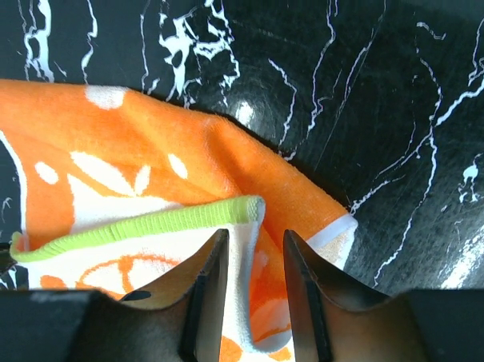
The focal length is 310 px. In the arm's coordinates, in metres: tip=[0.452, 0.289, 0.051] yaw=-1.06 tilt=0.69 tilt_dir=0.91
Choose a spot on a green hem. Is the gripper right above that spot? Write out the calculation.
Green hem: at (144, 228)
Spot straight below the gripper: (262, 227)
Gap right in the picture ~ -0.083 m
Gap up in the picture ~ -0.012 m
Picture right, in the arm's axes = (cos(yaw), sin(yaw)) = (cos(-1.06), sin(-1.06)) = (0.489, -0.872)
Picture up, in the arm's axes = (-sin(yaw), cos(yaw)) = (0.872, 0.489)
Move = gap right * picture right + gap up * picture up = -0.083 * (0.489, -0.872) + (-0.012) * (0.872, 0.489) = (-0.051, 0.067) m
Target = tip + move = (0.452, 0.289) + (-0.051, 0.067) = (0.401, 0.356) m
Length of the move = sqrt((-0.051)**2 + 0.067**2) = 0.084 m
Lined up (within 0.02 m)? 0.084 >= 0.02, so no
